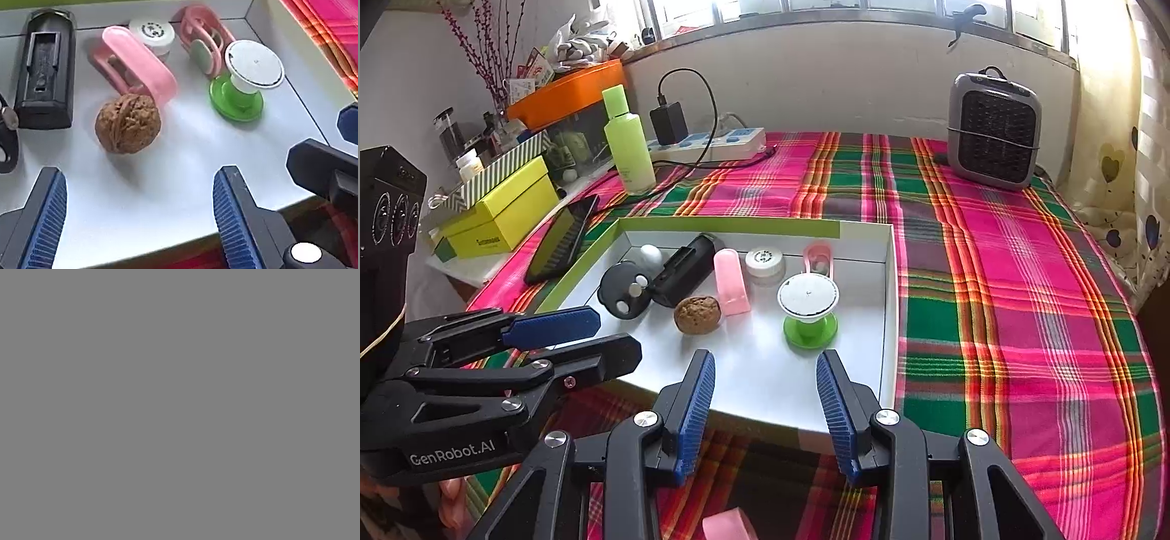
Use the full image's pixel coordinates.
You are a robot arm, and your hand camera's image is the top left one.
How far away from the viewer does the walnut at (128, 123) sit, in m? About 0.17 m from the camera.
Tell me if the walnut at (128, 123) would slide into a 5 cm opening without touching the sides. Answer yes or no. Yes.
